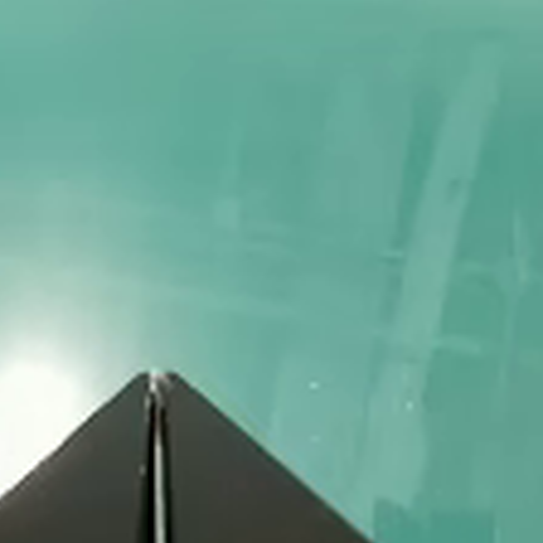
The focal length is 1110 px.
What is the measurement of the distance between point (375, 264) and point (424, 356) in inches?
1.47

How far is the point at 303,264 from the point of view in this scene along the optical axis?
1.372 ft

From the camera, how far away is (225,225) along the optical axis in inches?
16.72

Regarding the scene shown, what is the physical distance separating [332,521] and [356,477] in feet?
0.94

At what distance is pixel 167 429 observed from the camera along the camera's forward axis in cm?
14.1

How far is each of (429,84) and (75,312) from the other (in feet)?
0.52

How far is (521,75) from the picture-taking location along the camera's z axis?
425mm

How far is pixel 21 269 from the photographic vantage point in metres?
0.43

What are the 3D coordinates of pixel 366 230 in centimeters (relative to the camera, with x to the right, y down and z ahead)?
(3.4, -1.5, 41.9)

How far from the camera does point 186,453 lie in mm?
133

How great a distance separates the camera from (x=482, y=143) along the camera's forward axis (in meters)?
0.42

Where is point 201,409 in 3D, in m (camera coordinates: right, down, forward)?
(-0.009, 0.018, 0.148)

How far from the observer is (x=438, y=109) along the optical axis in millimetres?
426

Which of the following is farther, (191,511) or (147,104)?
(147,104)

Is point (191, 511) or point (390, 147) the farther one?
point (390, 147)

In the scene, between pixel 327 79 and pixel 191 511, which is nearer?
pixel 191 511

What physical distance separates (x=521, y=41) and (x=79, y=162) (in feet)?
0.56

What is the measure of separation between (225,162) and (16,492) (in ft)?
1.04

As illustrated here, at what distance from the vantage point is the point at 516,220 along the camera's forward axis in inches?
16.29

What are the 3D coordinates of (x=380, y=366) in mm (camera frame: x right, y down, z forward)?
(38, 34, 407)

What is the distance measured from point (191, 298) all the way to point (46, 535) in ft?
1.02
